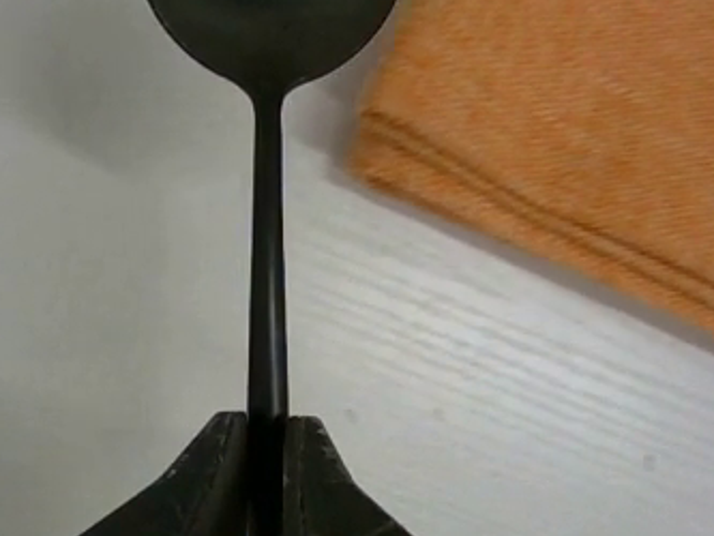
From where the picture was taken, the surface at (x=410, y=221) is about 0.231 m away.
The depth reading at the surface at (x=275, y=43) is 0.147 m.
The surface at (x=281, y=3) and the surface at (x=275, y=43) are 0.007 m apart.
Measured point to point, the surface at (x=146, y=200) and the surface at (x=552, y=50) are 0.112 m apart.
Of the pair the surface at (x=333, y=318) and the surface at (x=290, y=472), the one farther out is the surface at (x=333, y=318).
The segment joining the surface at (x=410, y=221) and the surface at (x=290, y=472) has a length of 0.131 m.
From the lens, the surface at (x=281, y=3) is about 0.145 m away.
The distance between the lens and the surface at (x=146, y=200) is 0.215 m.
